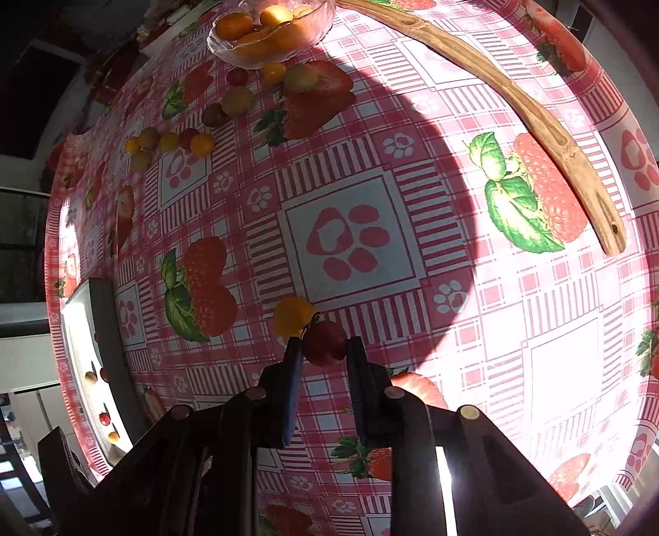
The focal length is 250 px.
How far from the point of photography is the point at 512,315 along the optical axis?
0.11 metres

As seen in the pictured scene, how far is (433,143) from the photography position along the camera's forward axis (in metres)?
0.13

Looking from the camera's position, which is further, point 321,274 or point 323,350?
point 321,274

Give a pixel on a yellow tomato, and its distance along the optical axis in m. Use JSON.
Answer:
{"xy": [292, 317], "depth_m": 0.136}

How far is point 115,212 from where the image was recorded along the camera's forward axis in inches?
9.22

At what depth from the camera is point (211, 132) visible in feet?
0.59

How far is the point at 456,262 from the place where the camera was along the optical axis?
12.3 cm

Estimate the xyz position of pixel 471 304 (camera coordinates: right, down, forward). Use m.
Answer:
(0.080, 0.013, 0.121)

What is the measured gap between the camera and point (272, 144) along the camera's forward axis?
16.0 centimetres

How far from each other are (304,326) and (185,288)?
0.12 m

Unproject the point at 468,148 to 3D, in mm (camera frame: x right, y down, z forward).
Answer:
(87, -79, 119)

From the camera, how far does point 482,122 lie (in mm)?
114

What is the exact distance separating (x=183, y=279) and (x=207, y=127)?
0.14m

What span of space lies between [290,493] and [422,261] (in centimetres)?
20.6

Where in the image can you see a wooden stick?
(531, 116)

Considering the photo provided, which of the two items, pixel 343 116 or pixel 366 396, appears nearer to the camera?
pixel 366 396

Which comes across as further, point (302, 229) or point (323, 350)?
point (302, 229)

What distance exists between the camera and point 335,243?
145 millimetres

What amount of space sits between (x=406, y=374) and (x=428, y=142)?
0.14m
